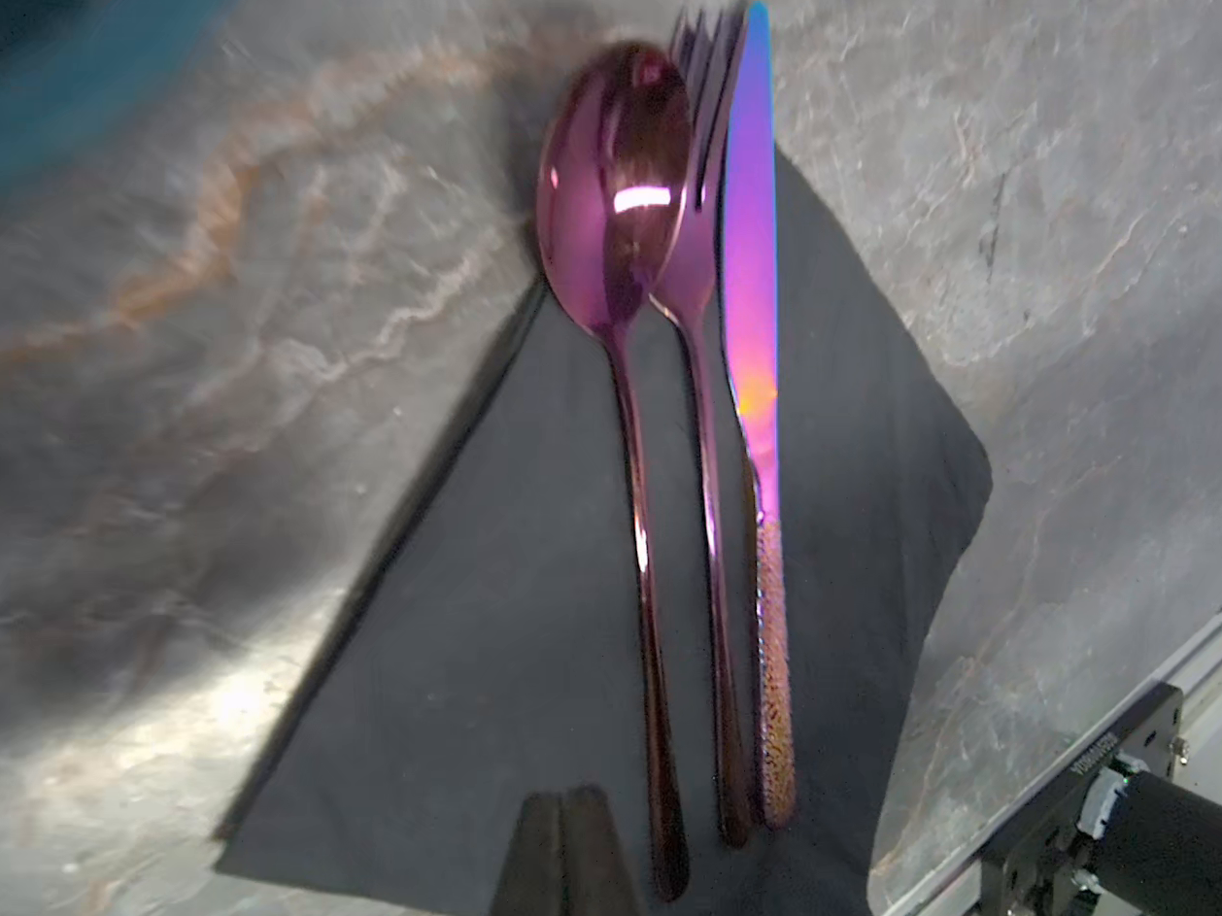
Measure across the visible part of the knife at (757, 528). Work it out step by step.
True size ≈ 21.2 cm
Edges: (741, 43), (768, 827)
Size in the image = sqrt((768 - 741)^2 + (827 - 43)^2) = 784 px
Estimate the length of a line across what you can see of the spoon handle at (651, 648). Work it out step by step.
True size ≈ 15.0 cm
Edges: (627, 360), (673, 899)
Size in the image = sqrt((673 - 627)^2 + (899 - 360)^2) = 541 px
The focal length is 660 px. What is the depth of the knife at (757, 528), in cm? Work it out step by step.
Distance from the camera = focal length * true size / size in the image = 660 * 21.2 / 784 = 17.8 cm
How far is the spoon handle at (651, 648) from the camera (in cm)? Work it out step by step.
Distance from the camera = focal length * true size / size in the image = 660 * 15.0 / 541 = 18.3 cm
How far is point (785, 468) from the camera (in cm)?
19.5
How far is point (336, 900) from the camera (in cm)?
14.6
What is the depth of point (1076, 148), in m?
0.251
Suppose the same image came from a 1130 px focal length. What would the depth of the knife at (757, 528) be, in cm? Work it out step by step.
Distance from the camera = focal length * true size / size in the image = 1130 * 21.2 / 784 = 30.6 cm
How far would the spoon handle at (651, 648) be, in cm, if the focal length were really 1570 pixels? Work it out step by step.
Distance from the camera = focal length * true size / size in the image = 1570 * 15.0 / 541 = 43.5 cm
